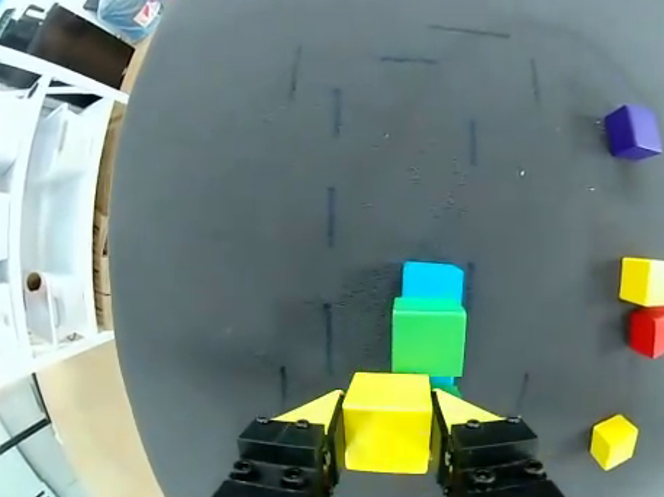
Query: Determine the distance from the green cube at (429, 336) to the blue cube at (432, 281). Round it.
Result: Approximately 3 centimeters.
Query: Determine the distance from the yellow cube at (387, 420) to pixel (521, 191). Round it.
Result: Approximately 15 centimeters.
Query: Determine the distance from pixel (144, 410) to pixel (612, 244). Round it.
Result: Approximately 42 centimeters.
Query: Determine the distance from pixel (299, 357) to pixel (360, 106). Round it.
Result: Approximately 17 centimeters.
Query: Determine the distance from pixel (215, 52) to pixel (466, 74). Round it.
Result: Approximately 20 centimeters.
